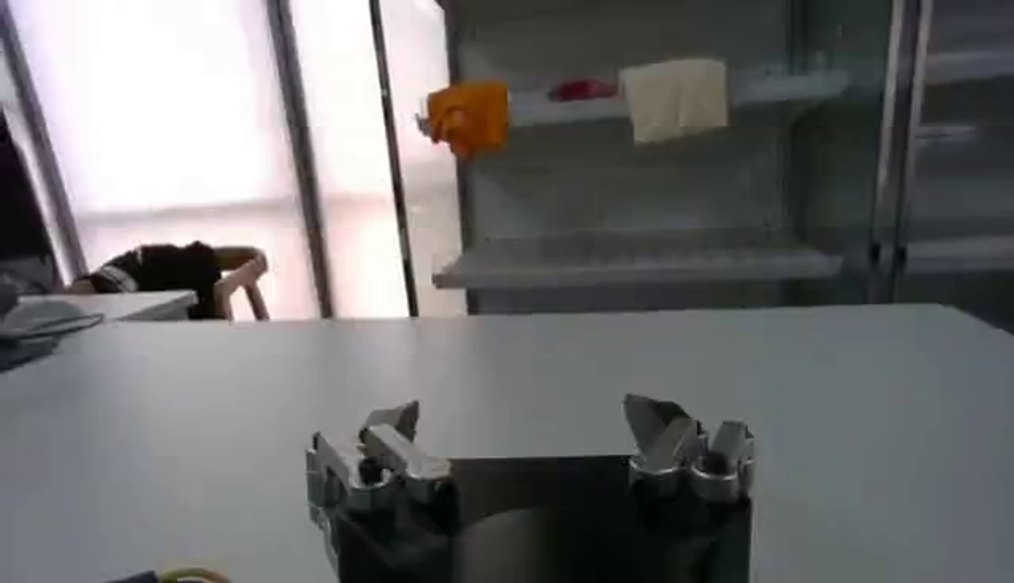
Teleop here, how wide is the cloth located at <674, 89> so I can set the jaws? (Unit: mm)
194

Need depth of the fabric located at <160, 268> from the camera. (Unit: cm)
181.2

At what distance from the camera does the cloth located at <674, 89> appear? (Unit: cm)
105.7

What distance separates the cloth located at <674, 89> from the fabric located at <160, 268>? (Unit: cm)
175.5

